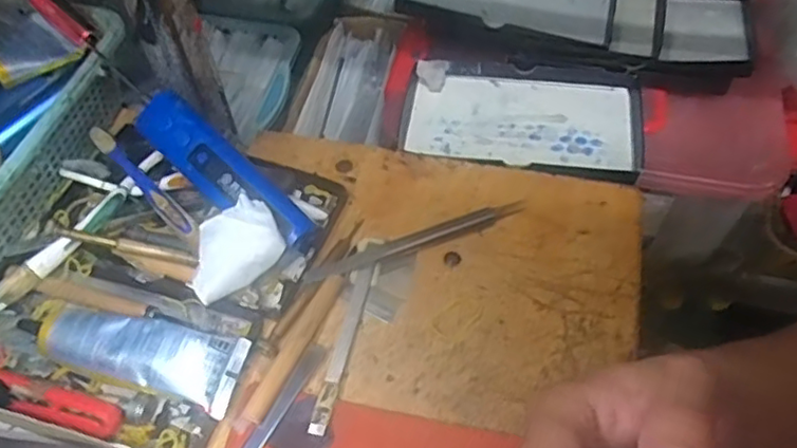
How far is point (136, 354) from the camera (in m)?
0.373
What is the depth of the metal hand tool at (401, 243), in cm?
43.7
